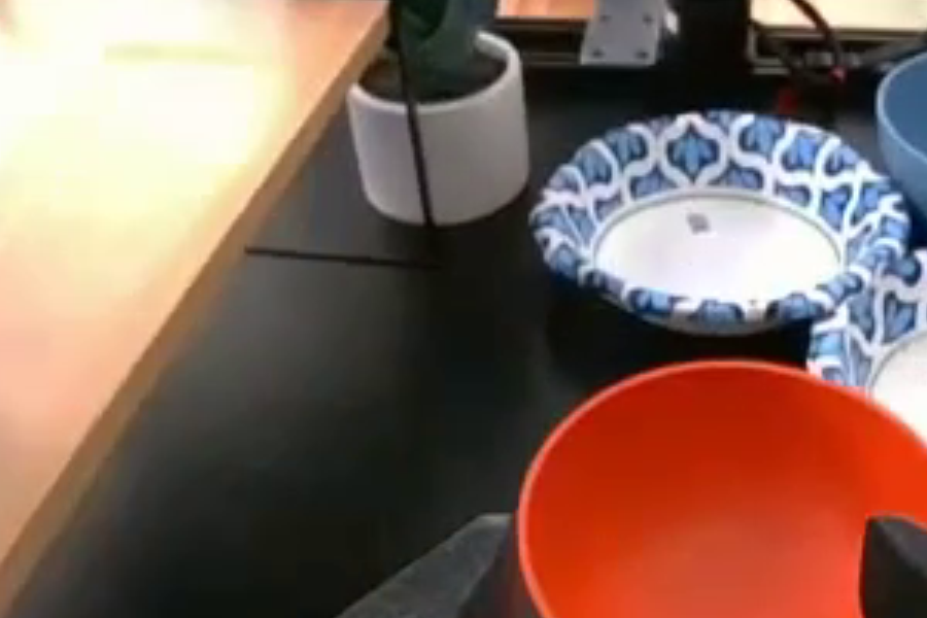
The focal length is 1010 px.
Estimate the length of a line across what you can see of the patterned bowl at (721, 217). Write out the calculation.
True size ≈ 18.3 cm
Opposite edges: (533, 224), (906, 224)
Size in the image = 906 - 533 = 373 px
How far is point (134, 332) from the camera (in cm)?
28.6
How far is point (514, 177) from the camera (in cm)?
58.0
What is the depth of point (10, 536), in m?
0.234
